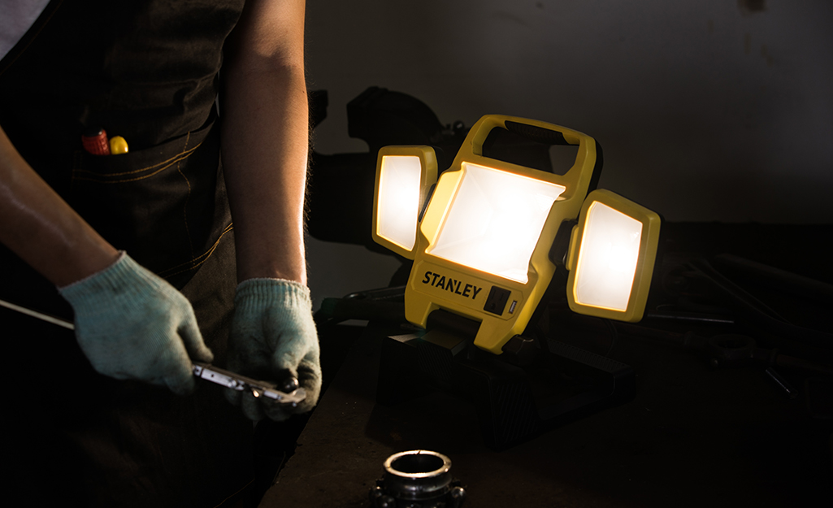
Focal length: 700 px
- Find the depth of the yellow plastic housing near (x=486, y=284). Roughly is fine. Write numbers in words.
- eighty-one centimetres
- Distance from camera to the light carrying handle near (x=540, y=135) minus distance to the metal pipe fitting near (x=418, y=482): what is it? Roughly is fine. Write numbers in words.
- twenty-one centimetres
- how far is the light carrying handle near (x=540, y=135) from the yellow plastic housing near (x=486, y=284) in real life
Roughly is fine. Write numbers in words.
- nineteen centimetres
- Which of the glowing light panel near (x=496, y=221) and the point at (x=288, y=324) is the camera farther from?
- the glowing light panel near (x=496, y=221)
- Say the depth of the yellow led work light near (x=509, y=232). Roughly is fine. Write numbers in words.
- eighty-two centimetres
